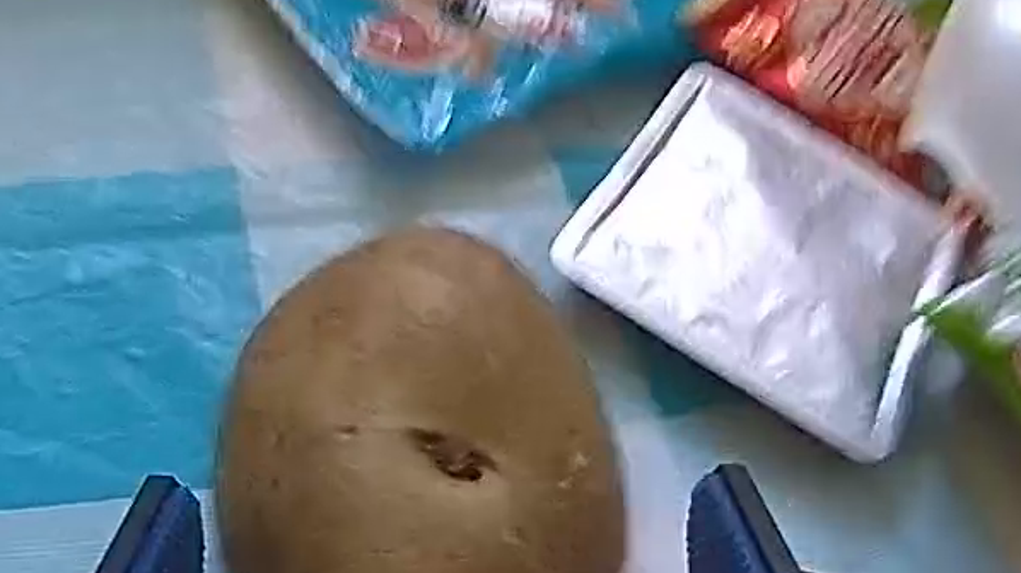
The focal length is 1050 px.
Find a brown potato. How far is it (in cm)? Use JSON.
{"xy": [417, 488], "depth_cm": 11.7}
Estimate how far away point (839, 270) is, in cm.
17.2
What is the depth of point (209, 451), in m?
0.139
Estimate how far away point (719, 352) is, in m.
0.156
